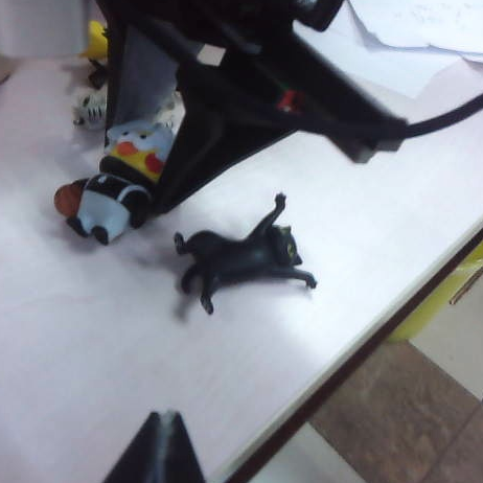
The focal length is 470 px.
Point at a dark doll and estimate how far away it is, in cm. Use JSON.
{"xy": [269, 253], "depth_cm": 19.8}
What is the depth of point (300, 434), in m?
0.897
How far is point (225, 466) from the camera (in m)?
0.159
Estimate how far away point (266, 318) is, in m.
0.195
